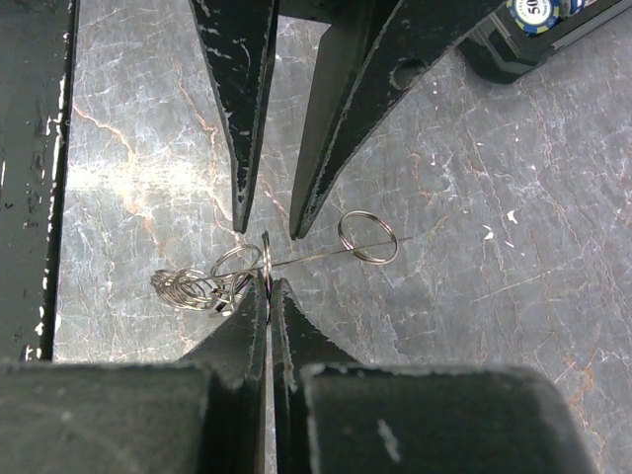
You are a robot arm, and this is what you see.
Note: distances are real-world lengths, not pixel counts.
### distance point [126, 251] and point [324, 315]
Straight line: 6in.

### In this photo, does point [464, 142] lie less than 20in from the point the shot was taken from?
yes

### Say which is more distant from the camera: point [126, 251] or point [583, 243].
I think point [583, 243].

### So how far away from us is point [602, 296] in this picture?
Roughly 14in.

### What's the range from the camera to point [538, 270]?
Maybe 14in.

### Say whether point [417, 174] is located less than 9in from the camera that shot this.
no

### Report the depth value at point [324, 315].
It's roughly 13in from the lens.

### Using depth, how far is point [538, 270] from point [464, 142]?
5in

